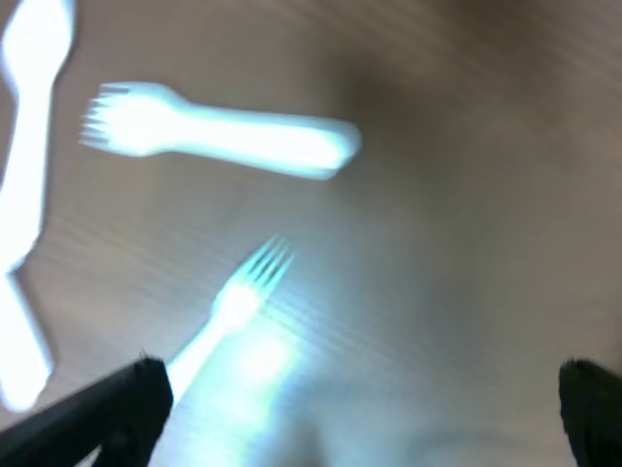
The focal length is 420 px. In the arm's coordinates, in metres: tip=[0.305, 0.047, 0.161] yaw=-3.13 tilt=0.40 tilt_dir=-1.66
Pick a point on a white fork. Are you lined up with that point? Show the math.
White fork: pixel (14, 345)
Where the gripper would land: (345, 270)
Gap right in the picture ≈ -0.211 m
Gap up in the picture ≈ -0.051 m
Picture right, in the arm's axes = (cos(yaw), sin(yaw)) = (cos(-3.13), sin(-3.13)) = (-1.000, -0.012)
Picture up, in the arm's axes = (-sin(yaw), cos(yaw)) = (0.012, -1.000)
Move = gap right · picture right + gap up · picture up = -0.211 · (-1.000, -0.012) + (-0.051) · (0.012, -1.000) = (0.210, 0.054) m
New position = tip + move = (0.305, 0.047) + (0.210, 0.054) = (0.515, 0.101) m
Distance to move = √(0.210² + 0.054²) = 0.217 m
Lined up (within 0.02 m)? 0.217 ≥ 0.02, so no
